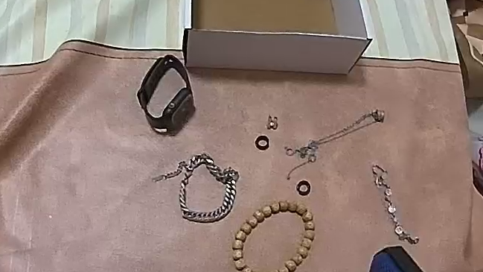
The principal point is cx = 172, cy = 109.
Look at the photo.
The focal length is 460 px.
Q: Roughly where is the black smartwatch relative to the camera, in centimeters? Use x right, y down, z forward for the axes and give x, y, z.
A: (-0.2, -0.3, 42.7)
